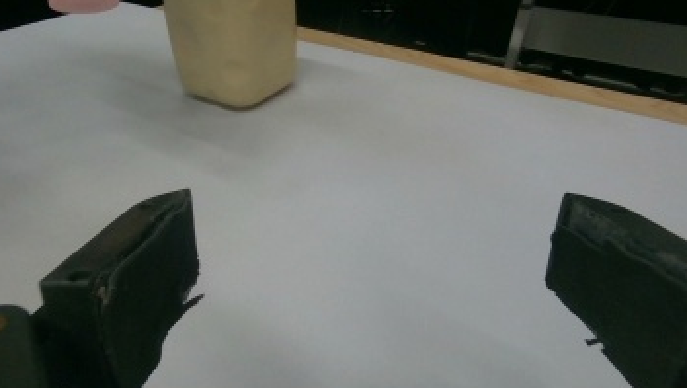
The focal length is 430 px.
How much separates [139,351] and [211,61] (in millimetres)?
289

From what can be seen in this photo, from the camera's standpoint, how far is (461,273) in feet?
0.701

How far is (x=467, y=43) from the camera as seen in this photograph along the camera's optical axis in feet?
5.497

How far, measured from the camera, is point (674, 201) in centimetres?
26.3

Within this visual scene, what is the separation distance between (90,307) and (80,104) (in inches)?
14.13

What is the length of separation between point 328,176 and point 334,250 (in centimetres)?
6.7

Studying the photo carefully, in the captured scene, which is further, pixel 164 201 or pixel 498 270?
pixel 498 270

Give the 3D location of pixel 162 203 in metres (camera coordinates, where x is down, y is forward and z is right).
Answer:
(0.002, 0.081, -0.035)

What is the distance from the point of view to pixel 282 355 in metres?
0.176

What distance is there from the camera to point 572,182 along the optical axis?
0.909 feet

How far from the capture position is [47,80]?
1.267 ft

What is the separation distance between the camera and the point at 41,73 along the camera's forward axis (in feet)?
1.311

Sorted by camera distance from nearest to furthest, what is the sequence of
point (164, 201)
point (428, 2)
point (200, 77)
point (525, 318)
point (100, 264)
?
point (100, 264), point (164, 201), point (525, 318), point (200, 77), point (428, 2)

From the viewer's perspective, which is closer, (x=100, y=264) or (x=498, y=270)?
(x=100, y=264)

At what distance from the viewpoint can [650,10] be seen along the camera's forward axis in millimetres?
1451

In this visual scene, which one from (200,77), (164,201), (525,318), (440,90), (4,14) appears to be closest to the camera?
(164,201)

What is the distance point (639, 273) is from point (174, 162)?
27.1cm

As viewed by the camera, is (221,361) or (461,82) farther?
(461,82)

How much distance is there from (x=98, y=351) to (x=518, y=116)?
0.350 meters

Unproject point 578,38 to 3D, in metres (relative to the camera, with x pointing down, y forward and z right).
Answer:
(-0.549, 1.504, 0.825)

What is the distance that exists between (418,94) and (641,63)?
1.463 metres

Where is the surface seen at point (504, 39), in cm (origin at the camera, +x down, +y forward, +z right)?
(-59.3, 164.0, 61.8)

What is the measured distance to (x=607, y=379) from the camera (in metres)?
0.172
